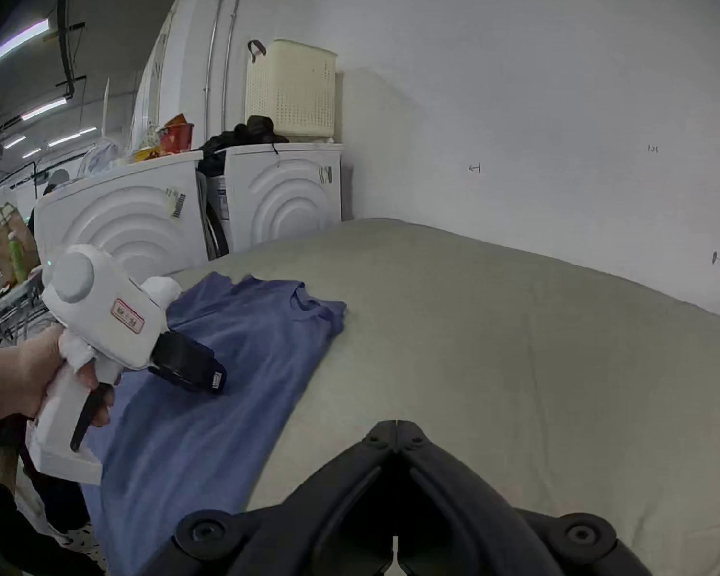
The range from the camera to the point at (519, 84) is 66.9 cm.
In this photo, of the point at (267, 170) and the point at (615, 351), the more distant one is the point at (267, 170).
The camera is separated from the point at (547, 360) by 29.9 cm.
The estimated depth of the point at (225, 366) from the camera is 32.9 cm.
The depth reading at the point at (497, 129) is 79.0 cm.
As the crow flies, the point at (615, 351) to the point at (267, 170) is 110.3 cm.
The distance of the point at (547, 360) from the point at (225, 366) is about 43.5 cm.
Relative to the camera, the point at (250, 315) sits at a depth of 44.5 cm.
